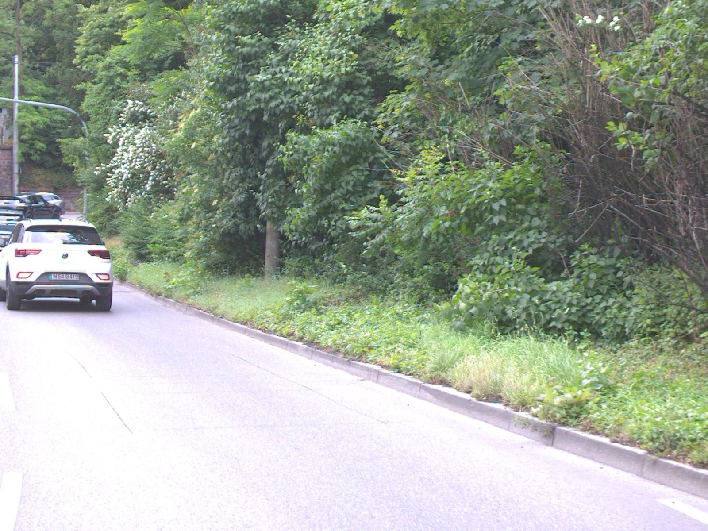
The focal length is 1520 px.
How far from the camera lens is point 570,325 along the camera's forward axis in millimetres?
14805

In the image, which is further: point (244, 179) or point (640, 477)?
point (244, 179)

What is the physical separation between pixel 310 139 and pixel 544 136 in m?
5.43

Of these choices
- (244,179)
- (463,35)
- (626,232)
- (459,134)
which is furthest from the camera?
(244,179)

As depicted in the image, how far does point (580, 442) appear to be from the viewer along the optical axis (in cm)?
1034

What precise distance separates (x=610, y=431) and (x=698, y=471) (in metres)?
1.39

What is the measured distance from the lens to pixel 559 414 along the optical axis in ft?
36.0

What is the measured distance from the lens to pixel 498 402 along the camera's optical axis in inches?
478

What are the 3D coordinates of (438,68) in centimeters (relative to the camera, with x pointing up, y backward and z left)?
(243, -1887, -105)

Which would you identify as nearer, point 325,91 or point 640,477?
point 640,477

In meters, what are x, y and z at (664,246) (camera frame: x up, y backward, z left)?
(0.17, -13.13, -2.70)

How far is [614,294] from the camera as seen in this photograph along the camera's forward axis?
48.8 feet

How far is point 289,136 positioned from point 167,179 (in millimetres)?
16076

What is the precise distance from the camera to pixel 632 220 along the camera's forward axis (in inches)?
533

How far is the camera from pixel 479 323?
15246mm

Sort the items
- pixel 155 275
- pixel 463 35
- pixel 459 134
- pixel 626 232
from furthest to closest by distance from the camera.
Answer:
pixel 155 275 > pixel 463 35 > pixel 459 134 > pixel 626 232

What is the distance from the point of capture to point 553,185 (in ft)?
51.2

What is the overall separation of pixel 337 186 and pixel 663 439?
12.3 meters

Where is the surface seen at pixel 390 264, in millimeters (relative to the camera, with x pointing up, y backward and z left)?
(7, -21451, -523)

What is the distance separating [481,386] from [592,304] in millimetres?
2513

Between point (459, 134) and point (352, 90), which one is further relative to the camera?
point (352, 90)

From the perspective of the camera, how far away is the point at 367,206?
21.0 metres

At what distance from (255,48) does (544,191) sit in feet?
31.2
